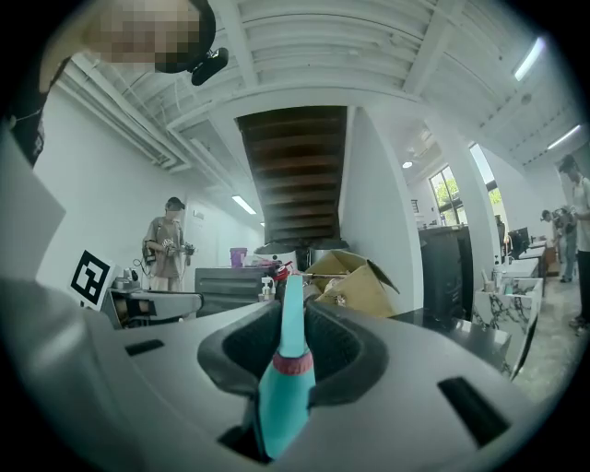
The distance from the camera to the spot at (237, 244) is 3.68 m.
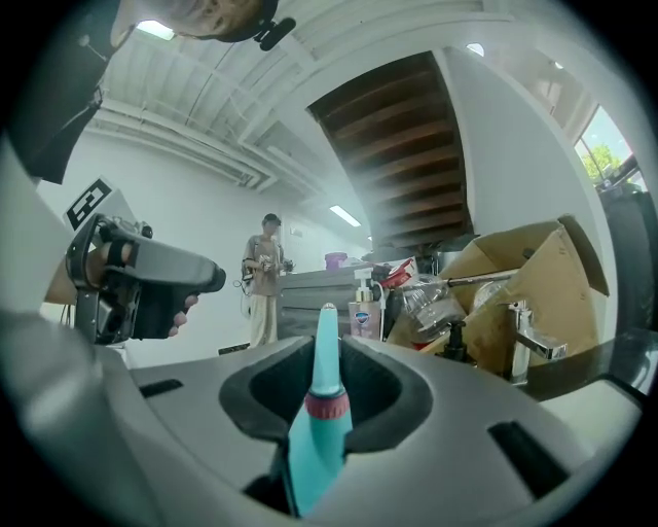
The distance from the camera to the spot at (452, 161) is 1.14 m.
